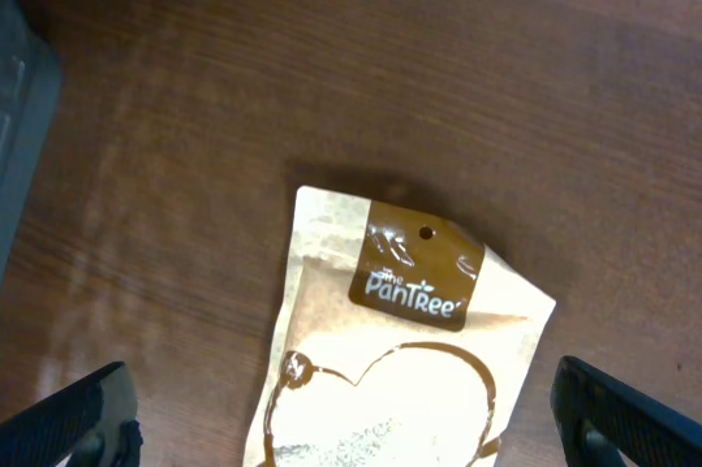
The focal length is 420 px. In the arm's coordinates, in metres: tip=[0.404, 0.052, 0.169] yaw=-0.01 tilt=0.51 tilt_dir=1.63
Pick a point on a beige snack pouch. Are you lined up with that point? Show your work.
Beige snack pouch: at (410, 324)
Where the gripper would land: (353, 304)
Offset right in the picture ≈ 0.033 m
Offset up in the picture ≈ -0.012 m
Picture right, in the arm's axes = (cos(yaw), sin(yaw)) = (cos(-0.01), sin(-0.01)) = (1.000, -0.010)
Picture up, in the arm's axes = (-sin(yaw), cos(yaw)) = (0.010, 1.000)
Move = offset right × picture right + offset up × picture up = 0.033 × (1.000, -0.010) + (-0.012) × (0.010, 1.000) = (0.033, -0.012) m
Target = tip + move = (0.404, 0.052) + (0.033, -0.012) = (0.437, 0.040) m
Distance to move = √(0.033² + (-0.012)²) = 0.035 m
Lined up (within 0.02 m)? 0.035 ≥ 0.02, so no
